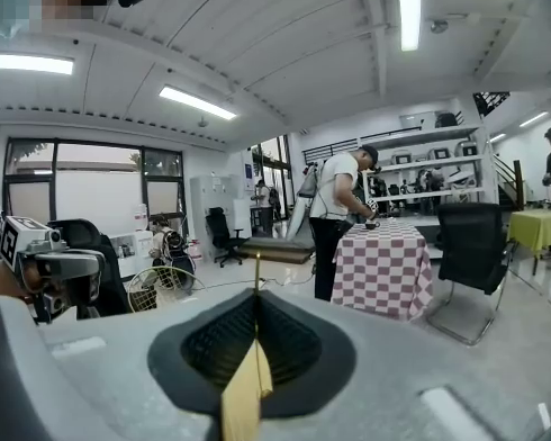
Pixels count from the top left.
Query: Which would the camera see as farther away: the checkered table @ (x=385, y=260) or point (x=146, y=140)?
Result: point (x=146, y=140)
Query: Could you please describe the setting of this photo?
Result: It is an indoor workshop or lab-like room with shelves, chairs and tables.
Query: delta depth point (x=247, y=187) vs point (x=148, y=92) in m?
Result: 3.57
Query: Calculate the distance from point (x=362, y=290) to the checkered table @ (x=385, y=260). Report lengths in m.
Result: 0.31
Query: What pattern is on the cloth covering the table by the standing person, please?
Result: A checkered pattern.
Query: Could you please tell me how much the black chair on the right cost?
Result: Sorry, the photo can't show that.
